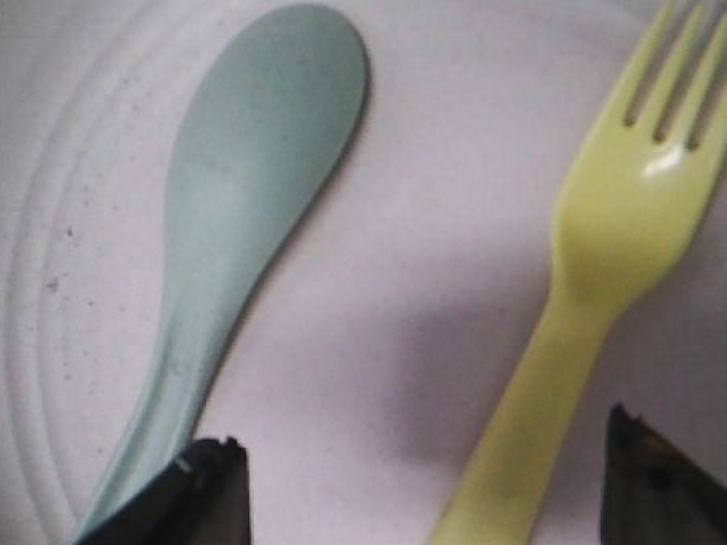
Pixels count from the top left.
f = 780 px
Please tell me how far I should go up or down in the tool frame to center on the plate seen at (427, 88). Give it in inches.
Shift 2.0 in up.
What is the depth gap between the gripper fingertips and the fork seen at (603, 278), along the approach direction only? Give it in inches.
Roughly 1.8 in ahead of the tips.
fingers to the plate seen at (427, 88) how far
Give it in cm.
8.6 cm.
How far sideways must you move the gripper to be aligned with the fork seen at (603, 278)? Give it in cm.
About 3.5 cm to the right.
